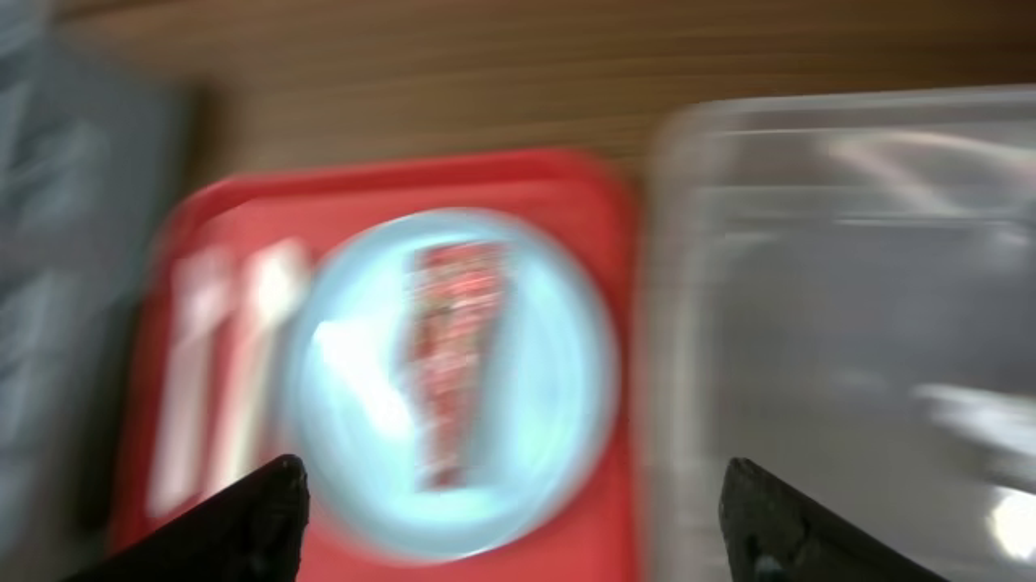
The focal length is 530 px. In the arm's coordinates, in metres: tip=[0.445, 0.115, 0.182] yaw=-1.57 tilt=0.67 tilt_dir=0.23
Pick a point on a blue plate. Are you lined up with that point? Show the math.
Blue plate: pixel (544, 414)
Spot straight below the gripper: (578, 434)
Offset right in the picture ≈ -0.017 m
Offset up in the picture ≈ 0.010 m
Picture right, in the arm's axes = (cos(yaw), sin(yaw)) = (cos(-1.57), sin(-1.57)) = (0.001, -1.000)
Picture up, in the arm's axes = (-sin(yaw), cos(yaw)) = (1.000, 0.001)
Move = offset right × picture right + offset up × picture up = -0.017 × (0.001, -1.000) + 0.010 × (1.000, 0.001) = (0.010, 0.017) m
Target = tip + move = (0.445, 0.115) + (0.010, 0.017) = (0.455, 0.132) m
Distance to move = √(0.010² + 0.017²) = 0.01972 m
Lined up (within 0.02 m)? 0.01972 < 0.02, so yes
